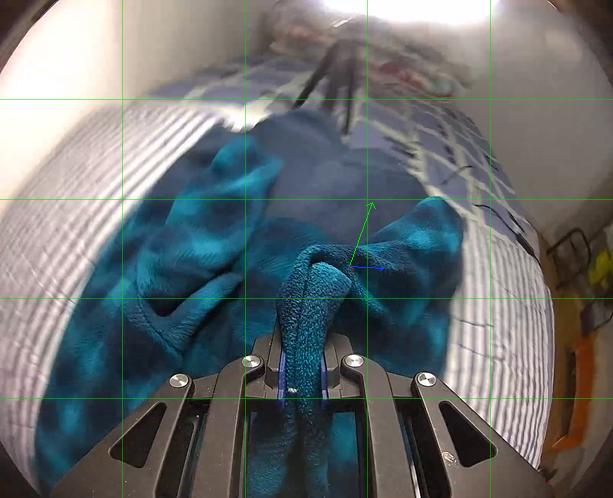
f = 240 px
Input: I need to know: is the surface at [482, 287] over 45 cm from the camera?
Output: No
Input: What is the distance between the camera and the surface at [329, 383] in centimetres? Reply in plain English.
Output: The surface at [329, 383] is at a depth of 6.8 cm.
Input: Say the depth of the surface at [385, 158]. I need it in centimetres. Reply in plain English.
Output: The surface at [385, 158] lies at roughly 26.1 cm from the camera.
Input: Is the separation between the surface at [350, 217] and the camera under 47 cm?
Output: Yes
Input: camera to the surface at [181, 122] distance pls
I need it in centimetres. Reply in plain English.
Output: The camera is separated from the surface at [181, 122] by 26.4 cm.
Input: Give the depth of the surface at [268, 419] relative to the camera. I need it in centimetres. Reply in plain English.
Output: From the viewpoint of this photo, the surface at [268, 419] is 7.0 cm away.
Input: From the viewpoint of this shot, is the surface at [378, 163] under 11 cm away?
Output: No
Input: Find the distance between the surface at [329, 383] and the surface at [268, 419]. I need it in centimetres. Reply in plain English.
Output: As the crow flies, the surface at [329, 383] to the surface at [268, 419] is 2.8 cm.
